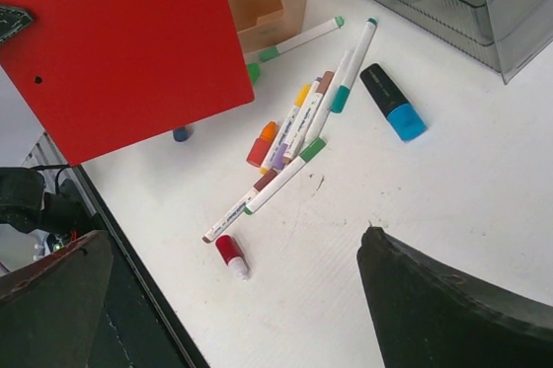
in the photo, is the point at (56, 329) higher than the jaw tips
No.
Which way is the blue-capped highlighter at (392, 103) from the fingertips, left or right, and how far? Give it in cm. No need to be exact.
Should be 16 centimetres right.
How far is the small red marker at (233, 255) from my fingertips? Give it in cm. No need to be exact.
Something like 34 centimetres.
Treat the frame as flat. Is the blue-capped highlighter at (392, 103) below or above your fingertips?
In the frame, the blue-capped highlighter at (392, 103) is above the fingertips.
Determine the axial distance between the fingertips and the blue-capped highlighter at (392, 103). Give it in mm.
Looks like 260 millimetres.
